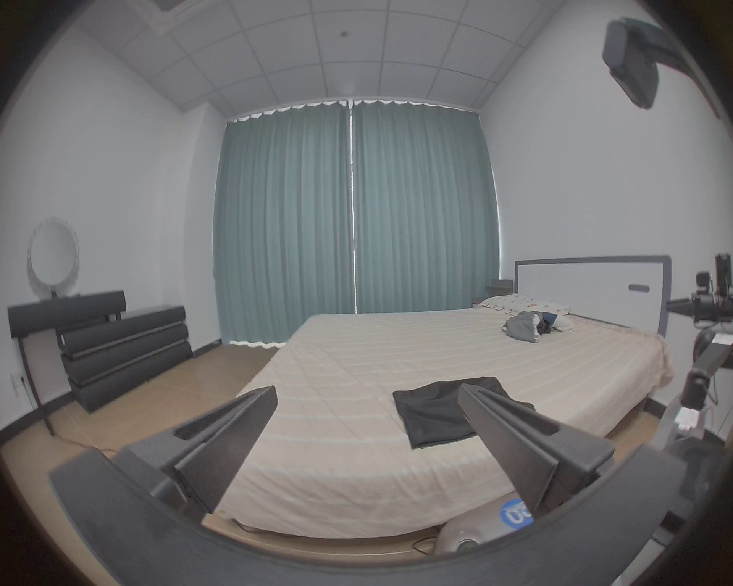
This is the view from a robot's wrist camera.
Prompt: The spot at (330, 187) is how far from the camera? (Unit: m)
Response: 1.90

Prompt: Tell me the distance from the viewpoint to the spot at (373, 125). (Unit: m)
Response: 1.82

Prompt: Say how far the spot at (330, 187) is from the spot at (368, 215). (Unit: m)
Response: 0.51

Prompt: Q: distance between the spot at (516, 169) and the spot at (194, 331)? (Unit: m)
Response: 3.71

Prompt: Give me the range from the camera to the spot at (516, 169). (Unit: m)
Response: 1.51

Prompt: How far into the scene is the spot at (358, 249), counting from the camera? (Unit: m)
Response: 1.98

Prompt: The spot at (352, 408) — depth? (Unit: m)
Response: 0.46

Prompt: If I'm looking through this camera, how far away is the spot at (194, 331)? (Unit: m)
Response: 1.63

